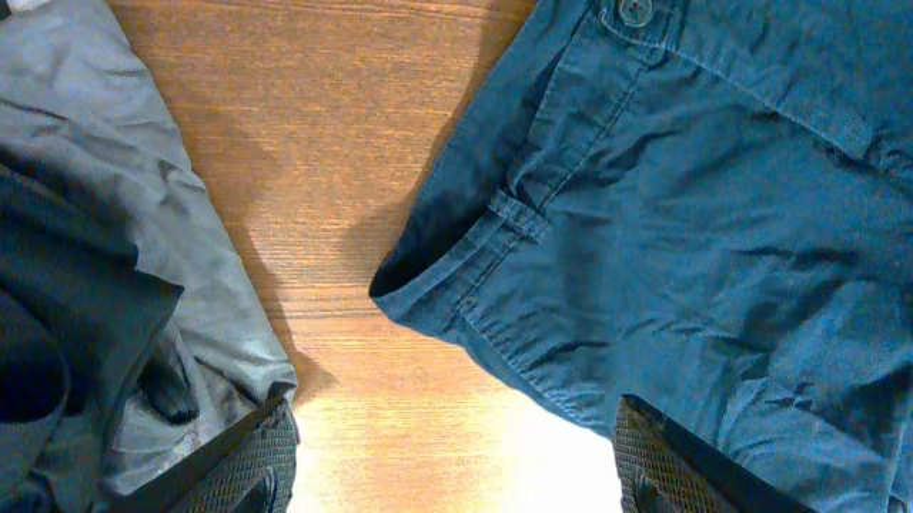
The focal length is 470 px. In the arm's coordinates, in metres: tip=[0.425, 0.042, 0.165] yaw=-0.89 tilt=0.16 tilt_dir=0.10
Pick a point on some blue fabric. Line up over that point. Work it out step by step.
Blue fabric: pixel (654, 250)
Going straight down, the gripper lands at: (431, 221)
Error right in the picture ≈ 0.125 m
Error up in the picture ≈ -0.016 m
Picture right, in the arm's axes = (cos(yaw), sin(yaw)) = (cos(-0.89), sin(-0.89)) = (0.629, -0.777)
Picture up, in the arm's axes = (-sin(yaw), cos(yaw)) = (0.777, 0.629)
Move = error right × picture right + error up × picture up = 0.125 × (0.629, -0.777) + (-0.016) × (0.777, 0.629) = (0.066, -0.107) m
Goal = tip + move = (0.425, 0.042) + (0.066, -0.107) = (0.491, -0.065) m
Length of the move = √(0.066² + (-0.107)²) = 0.126 m
Lined up before the move (within 0.02 m)? 0.126 ≥ 0.02, so no
